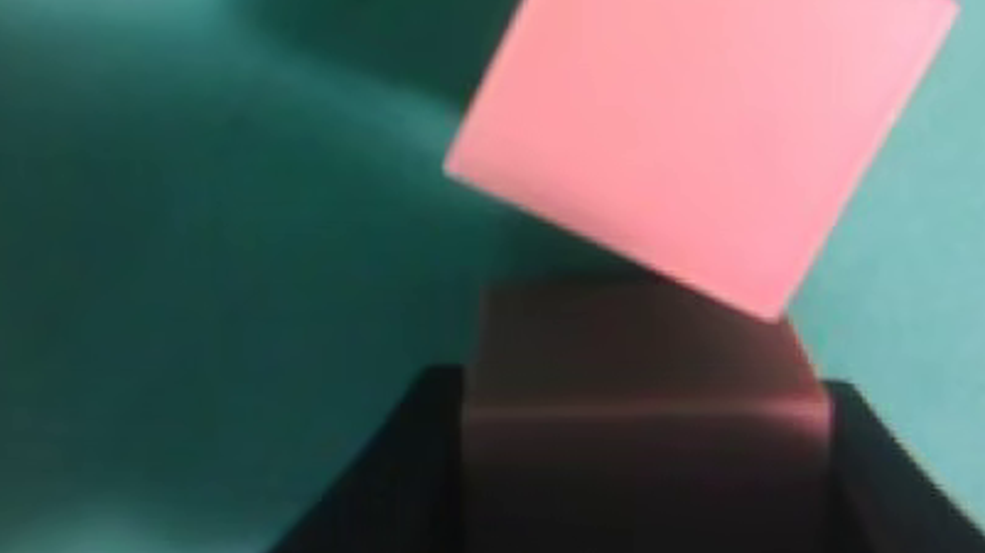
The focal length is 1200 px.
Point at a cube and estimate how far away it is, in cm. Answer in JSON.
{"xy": [644, 423], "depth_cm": 9.8}
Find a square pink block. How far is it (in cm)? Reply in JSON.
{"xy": [698, 79], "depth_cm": 9.3}
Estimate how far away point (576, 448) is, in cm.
9.9
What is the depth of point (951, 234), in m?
0.129
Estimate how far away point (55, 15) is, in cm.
12.0
